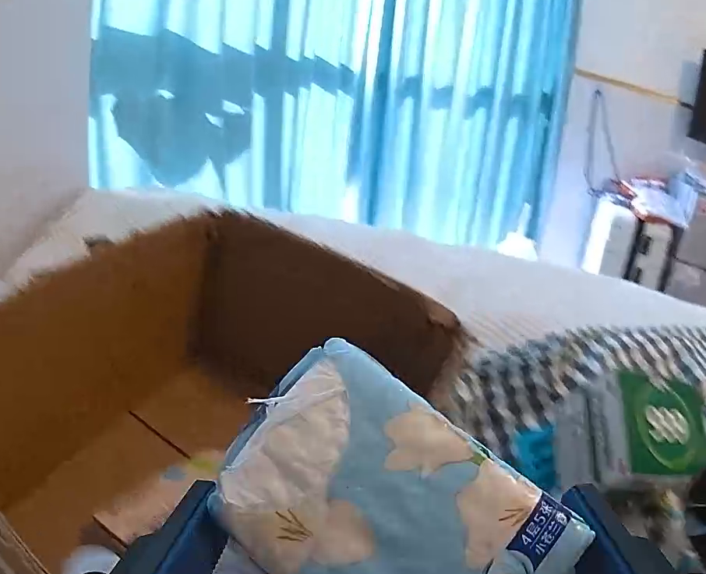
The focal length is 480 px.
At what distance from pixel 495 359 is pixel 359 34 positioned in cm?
185.7

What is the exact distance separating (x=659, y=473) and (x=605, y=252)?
1.590m

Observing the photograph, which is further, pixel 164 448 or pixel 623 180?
pixel 623 180

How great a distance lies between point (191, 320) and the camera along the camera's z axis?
38.9 centimetres

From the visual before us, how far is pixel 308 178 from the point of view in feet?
5.927

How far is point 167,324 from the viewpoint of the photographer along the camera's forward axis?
1.193 ft

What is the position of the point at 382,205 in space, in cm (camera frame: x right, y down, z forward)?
(13.5, -39.1, 227.6)

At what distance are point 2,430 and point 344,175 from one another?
200.5cm

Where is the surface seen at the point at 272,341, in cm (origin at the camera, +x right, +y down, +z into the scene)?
(-6.6, 4.3, 38.5)

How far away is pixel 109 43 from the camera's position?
30.52 inches

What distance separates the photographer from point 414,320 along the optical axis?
0.319m

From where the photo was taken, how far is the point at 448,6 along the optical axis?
1.842 meters

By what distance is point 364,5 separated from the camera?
1.806m

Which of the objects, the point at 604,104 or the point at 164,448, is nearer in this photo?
the point at 164,448

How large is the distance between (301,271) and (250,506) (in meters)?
0.270

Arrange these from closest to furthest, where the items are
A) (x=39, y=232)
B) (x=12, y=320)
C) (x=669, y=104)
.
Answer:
(x=12, y=320)
(x=39, y=232)
(x=669, y=104)

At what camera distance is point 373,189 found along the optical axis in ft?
7.362

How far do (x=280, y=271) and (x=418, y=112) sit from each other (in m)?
1.896

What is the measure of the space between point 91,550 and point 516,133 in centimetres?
215.2

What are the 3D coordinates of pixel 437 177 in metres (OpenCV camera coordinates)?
(0.381, -0.512, 2.163)

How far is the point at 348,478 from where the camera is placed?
0.090 m

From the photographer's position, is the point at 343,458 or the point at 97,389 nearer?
the point at 343,458

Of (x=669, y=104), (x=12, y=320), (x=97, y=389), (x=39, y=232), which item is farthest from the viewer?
(x=669, y=104)
